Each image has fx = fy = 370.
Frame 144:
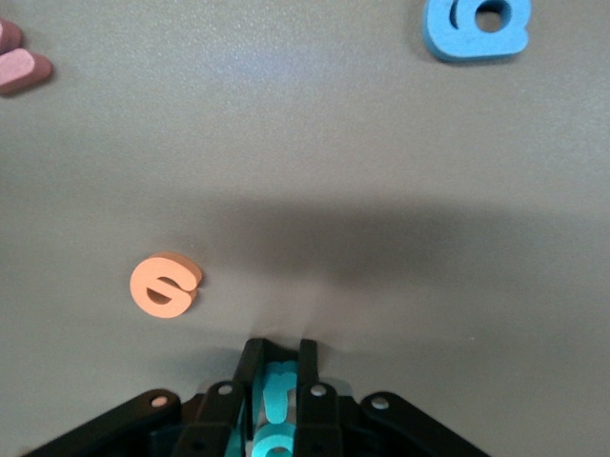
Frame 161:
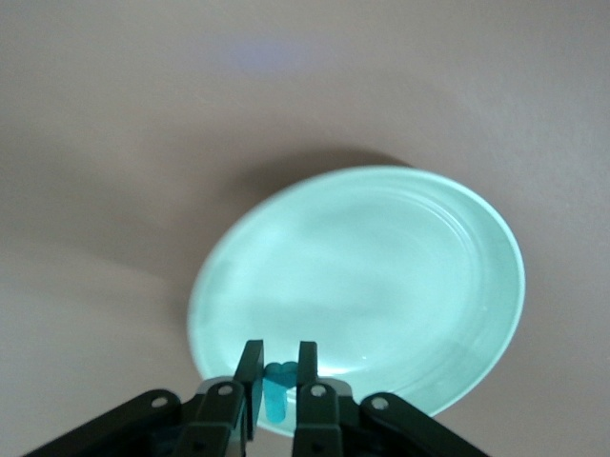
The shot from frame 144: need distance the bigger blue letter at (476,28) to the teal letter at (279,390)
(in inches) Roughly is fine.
6
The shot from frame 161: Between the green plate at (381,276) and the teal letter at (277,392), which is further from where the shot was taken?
green plate
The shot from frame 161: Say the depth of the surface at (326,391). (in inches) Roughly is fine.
5
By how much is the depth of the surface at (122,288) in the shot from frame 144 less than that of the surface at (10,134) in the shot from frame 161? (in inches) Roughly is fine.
1
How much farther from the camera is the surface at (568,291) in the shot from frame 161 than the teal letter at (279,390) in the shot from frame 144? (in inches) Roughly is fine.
4
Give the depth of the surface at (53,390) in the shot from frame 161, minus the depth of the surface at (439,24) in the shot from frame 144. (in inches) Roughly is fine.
5
